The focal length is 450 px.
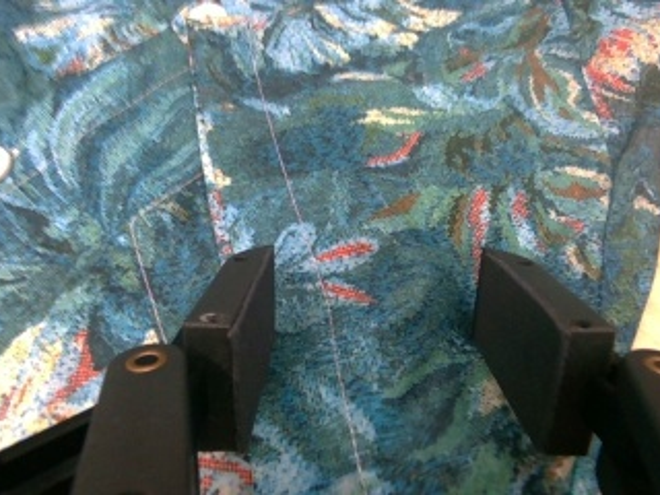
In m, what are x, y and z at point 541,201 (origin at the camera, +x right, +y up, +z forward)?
(0.049, 0.011, 0.103)

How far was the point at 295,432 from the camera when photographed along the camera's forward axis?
0.085 metres

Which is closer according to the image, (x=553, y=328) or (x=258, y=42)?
(x=553, y=328)

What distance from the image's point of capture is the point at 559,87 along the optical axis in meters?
0.124

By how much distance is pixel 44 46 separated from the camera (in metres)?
0.136

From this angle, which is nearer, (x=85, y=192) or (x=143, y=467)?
(x=143, y=467)

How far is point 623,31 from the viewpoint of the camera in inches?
5.26

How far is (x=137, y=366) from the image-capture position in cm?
6.2

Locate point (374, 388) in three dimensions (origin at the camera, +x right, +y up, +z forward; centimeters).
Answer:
(0.9, -2.8, 8.8)

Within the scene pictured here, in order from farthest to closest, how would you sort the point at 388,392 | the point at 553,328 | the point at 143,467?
the point at 388,392, the point at 553,328, the point at 143,467

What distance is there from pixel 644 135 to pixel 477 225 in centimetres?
5.6

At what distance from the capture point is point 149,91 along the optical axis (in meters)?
0.124

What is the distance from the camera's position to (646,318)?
107 millimetres

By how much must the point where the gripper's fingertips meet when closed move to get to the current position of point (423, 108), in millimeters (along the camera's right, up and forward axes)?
(16, 43, 7)

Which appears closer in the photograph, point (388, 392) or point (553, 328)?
point (553, 328)

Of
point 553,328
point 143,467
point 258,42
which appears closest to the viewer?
point 143,467

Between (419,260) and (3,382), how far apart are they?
0.088 meters

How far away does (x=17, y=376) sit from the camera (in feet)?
0.292

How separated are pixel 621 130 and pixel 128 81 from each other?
13.5cm

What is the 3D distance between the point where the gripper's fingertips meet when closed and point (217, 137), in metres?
0.052

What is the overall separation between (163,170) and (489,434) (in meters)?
0.092

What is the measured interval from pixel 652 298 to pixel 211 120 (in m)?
0.123

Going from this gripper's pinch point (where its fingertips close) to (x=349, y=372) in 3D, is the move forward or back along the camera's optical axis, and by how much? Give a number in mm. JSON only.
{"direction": "back", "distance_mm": 24}

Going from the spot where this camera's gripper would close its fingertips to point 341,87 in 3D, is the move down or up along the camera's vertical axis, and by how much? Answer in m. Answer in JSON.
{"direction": "up", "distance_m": 0.051}

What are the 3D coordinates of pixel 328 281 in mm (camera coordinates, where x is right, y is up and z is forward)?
(0, -7, 96)

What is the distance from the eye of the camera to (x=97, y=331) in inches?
3.61

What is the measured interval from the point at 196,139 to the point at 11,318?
0.190ft
